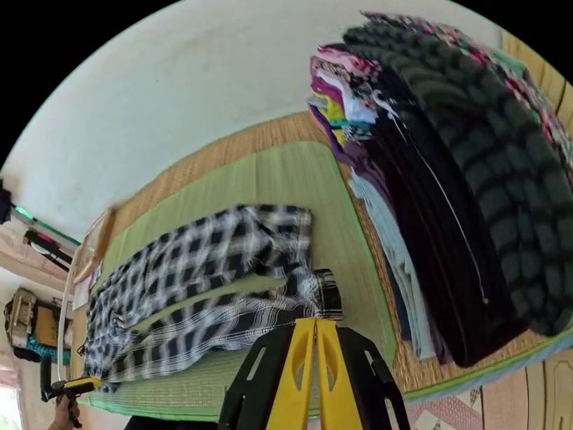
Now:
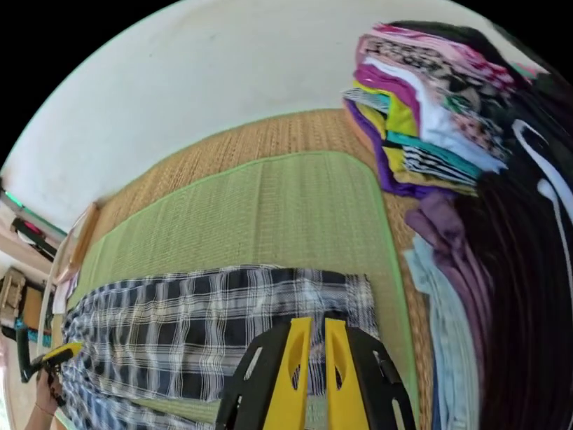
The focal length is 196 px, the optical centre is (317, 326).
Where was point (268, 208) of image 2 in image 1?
[263, 180]
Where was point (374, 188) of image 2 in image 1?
[331, 159]
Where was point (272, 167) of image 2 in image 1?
[262, 157]
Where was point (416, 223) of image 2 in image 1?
[343, 159]
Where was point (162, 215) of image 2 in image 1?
[183, 200]
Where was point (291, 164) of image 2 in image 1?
[275, 153]
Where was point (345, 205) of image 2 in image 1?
[312, 170]
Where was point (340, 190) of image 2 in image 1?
[308, 163]
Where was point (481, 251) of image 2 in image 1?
[377, 159]
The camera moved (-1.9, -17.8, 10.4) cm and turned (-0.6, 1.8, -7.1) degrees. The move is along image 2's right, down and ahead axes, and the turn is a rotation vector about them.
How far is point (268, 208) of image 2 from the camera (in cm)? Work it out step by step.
Same point in image 1: (263, 180)
Lens distortion: too large to triangulate
Depth by eye ~ 26.7 cm
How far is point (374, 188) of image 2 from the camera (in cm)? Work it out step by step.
Same point in image 1: (331, 159)
Lens distortion: too large to triangulate
Depth by eye ~ 25.5 cm
